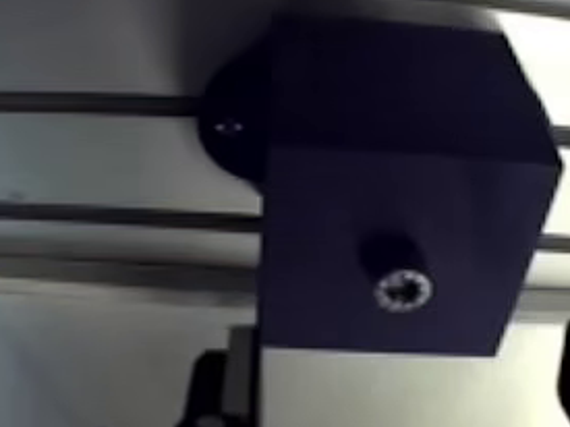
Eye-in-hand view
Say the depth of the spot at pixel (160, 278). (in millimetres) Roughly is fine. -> About 310 mm.
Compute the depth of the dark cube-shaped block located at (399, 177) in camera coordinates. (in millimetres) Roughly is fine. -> About 194 mm.
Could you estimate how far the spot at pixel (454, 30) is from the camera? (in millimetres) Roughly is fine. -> About 240 mm.
